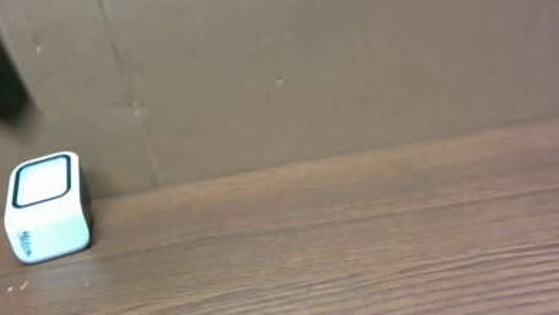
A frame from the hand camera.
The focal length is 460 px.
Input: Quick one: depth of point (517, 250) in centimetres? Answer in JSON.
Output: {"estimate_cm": 40.1}
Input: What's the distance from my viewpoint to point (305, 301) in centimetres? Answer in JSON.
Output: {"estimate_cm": 37.7}
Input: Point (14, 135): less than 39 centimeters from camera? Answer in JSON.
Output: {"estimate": false}
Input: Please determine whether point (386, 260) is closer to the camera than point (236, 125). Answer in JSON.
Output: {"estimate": true}
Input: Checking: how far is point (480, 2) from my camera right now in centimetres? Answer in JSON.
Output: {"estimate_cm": 57.0}
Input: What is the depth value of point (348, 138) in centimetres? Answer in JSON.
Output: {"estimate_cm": 62.7}
